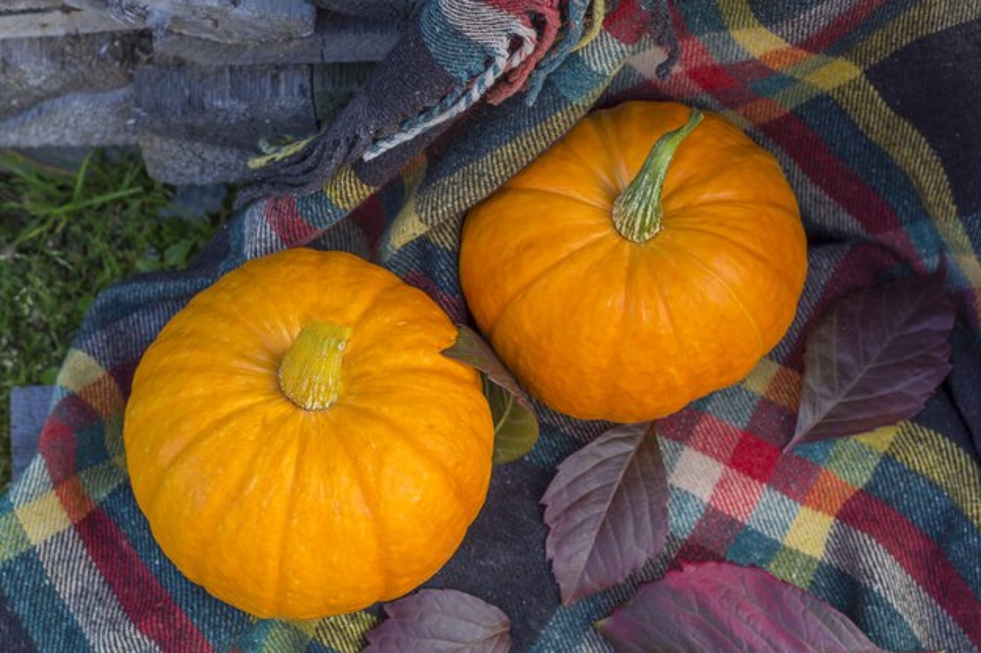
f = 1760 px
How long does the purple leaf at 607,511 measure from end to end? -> 11.2cm.
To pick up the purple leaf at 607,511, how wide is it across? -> 7.3cm.
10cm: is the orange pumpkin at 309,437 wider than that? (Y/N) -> Y.
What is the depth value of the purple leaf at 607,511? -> 101.4cm.
